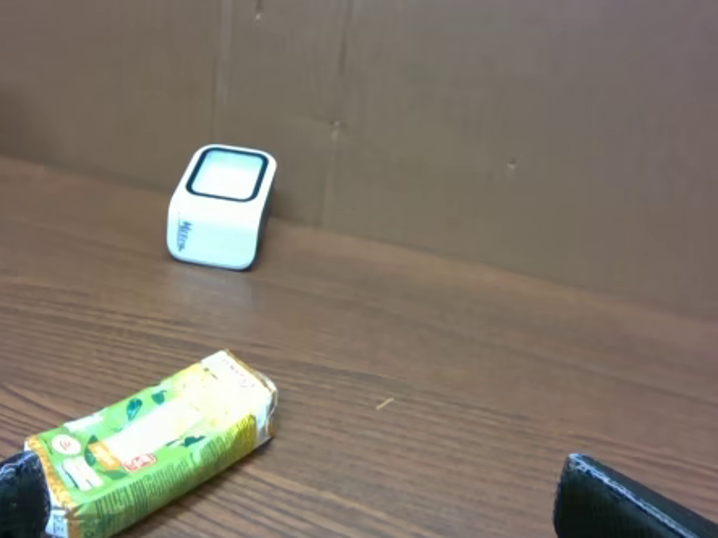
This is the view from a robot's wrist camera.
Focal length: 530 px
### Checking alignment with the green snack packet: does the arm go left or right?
Left

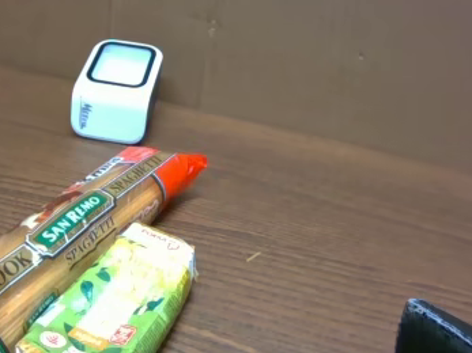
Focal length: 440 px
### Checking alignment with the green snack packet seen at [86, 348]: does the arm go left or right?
Left

